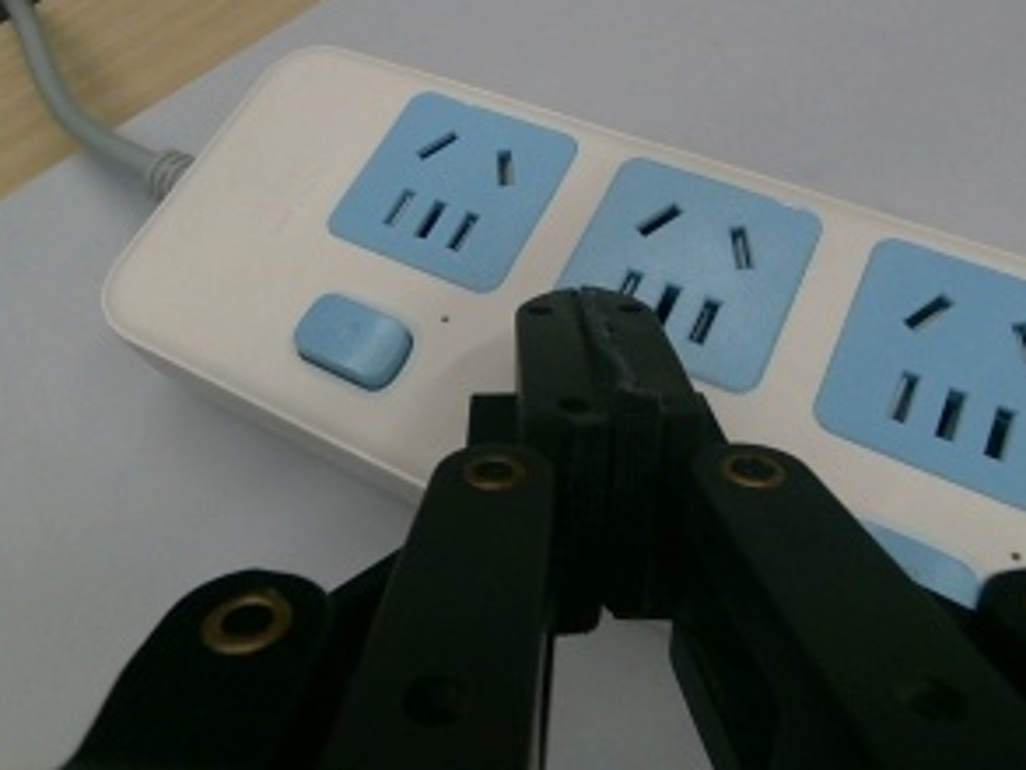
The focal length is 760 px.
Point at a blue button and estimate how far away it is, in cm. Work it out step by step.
Pixel: (351, 341)
Edge pixels: (337, 372), (370, 306)
Apparent size = √((370 - 337)² + (372 - 306)²) = 74 px
Physical size ≈ 1.2 cm
Depth = focal length · physical size / apparent size = 760 · 1.2 / 74 = 12.3 cm
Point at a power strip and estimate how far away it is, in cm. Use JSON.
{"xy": [992, 393], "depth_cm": 10.5}
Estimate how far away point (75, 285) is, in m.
0.17
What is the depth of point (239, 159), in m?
0.14
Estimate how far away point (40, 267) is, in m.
0.17
